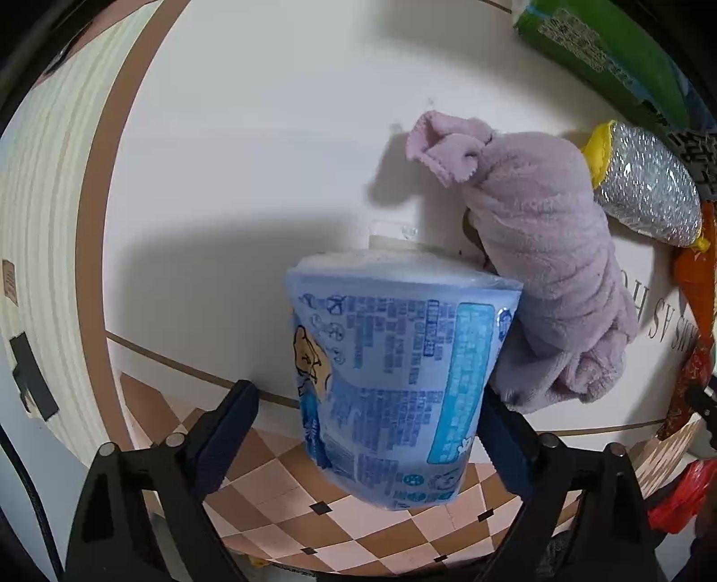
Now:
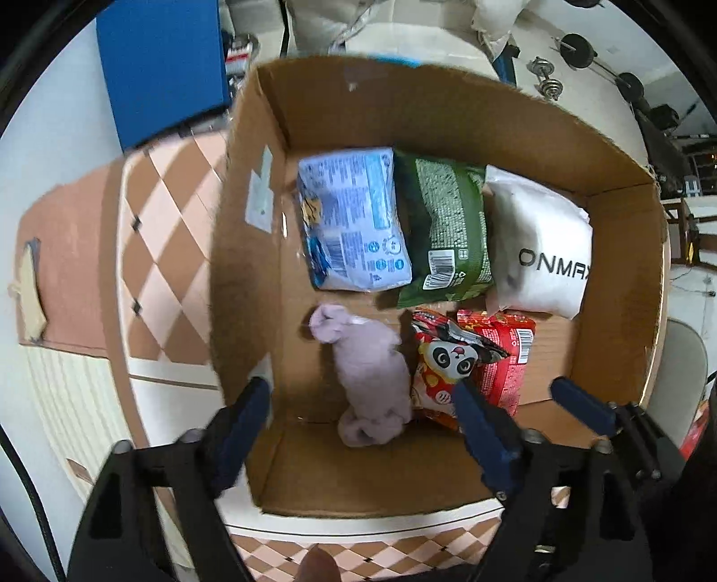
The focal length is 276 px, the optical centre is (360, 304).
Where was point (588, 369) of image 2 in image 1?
out of view
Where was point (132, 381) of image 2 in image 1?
[187, 4]
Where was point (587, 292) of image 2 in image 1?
out of view
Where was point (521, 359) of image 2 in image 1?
out of view
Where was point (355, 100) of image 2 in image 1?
out of view
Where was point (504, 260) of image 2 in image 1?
out of view
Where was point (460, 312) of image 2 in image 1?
out of view
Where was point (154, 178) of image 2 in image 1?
out of view
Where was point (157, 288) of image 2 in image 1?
out of view
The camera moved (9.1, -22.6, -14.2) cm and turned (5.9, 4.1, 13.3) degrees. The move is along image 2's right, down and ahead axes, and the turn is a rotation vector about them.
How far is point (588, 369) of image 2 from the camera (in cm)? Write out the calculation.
Match in image 1: out of view, so can't triangulate
Estimated depth ≈ 21.7 cm
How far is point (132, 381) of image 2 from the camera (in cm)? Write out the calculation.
Match in image 1: (187, 4)
Lens distortion: too large to triangulate
Estimated depth ≈ 20.6 cm
